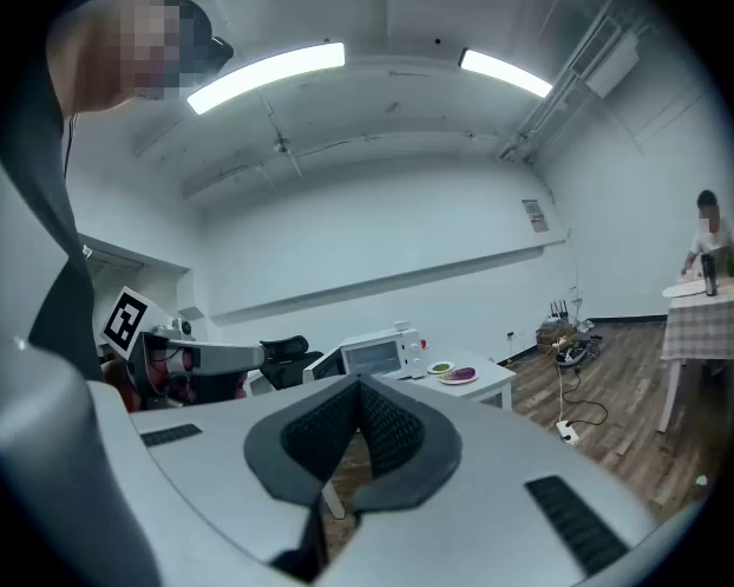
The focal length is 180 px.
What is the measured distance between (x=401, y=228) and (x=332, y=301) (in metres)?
1.184

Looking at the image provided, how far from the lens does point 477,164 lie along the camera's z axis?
2.101 m

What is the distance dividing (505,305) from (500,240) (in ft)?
2.804

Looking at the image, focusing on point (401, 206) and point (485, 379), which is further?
point (401, 206)

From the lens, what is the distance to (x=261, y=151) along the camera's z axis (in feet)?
5.418

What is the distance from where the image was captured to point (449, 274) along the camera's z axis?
207.6 centimetres

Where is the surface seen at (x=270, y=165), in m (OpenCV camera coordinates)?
(-1.204, -1.605, 1.789)

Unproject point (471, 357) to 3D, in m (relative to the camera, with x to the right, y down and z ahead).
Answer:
(0.608, 0.372, 0.927)

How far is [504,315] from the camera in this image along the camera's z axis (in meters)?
2.016

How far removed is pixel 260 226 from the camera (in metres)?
2.029

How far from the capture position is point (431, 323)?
2023mm

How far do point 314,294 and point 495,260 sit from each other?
237.1 cm

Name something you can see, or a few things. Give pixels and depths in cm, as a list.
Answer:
- eggplant [459, 373]: 72.3 cm

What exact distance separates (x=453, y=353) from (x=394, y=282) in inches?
45.36

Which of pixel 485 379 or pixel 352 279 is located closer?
pixel 485 379

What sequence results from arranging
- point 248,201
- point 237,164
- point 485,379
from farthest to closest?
1. point 248,201
2. point 237,164
3. point 485,379

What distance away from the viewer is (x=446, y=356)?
3.526 ft

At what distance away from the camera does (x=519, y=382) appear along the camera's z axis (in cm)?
154.0
